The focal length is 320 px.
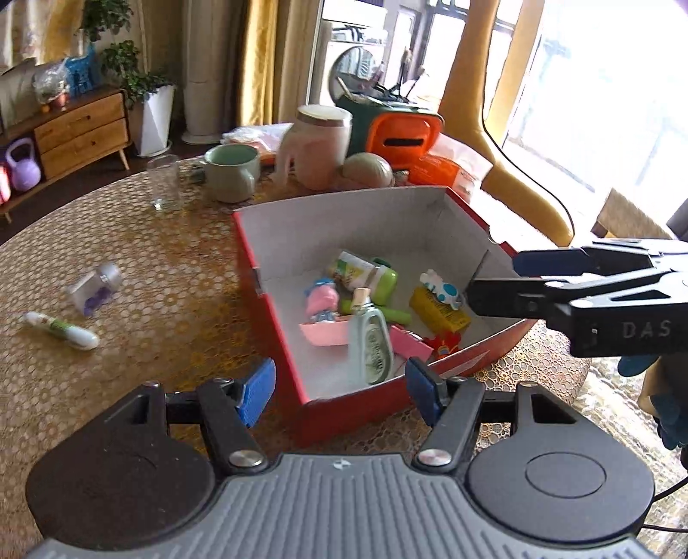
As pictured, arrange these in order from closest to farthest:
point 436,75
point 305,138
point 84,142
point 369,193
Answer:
point 369,193, point 305,138, point 84,142, point 436,75

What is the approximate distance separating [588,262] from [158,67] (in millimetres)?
1984

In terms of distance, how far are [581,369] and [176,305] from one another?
21.28 inches

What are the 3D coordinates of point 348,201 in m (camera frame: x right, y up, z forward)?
(0.008, 0.095, 0.350)

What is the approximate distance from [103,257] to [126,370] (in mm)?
196

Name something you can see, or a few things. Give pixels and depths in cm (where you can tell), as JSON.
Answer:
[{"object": "red box", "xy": [267, 275]}, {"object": "white tube", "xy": [60, 329]}, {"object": "pink lidded jug", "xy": [318, 144], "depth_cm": 46.9}, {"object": "yellow packet", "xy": [439, 312], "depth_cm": 34.3}, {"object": "orange container", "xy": [404, 138], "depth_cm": 55.7}, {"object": "pink tray", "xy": [325, 333], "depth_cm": 30.7}]

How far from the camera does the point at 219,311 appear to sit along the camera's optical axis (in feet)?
1.120

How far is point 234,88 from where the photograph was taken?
1451 mm

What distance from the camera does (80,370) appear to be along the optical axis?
25.3 centimetres

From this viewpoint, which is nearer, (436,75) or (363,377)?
(363,377)

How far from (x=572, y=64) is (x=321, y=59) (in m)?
2.004

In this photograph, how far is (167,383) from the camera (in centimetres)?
27.2

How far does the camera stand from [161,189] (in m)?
0.424

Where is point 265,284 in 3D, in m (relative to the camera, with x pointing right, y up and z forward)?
(-0.090, 0.002, 0.373)

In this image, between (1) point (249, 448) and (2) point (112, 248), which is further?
(2) point (112, 248)

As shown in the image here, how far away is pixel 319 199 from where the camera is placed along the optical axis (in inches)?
13.07

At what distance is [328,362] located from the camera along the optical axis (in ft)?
1.041

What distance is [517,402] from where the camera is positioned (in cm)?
7.7
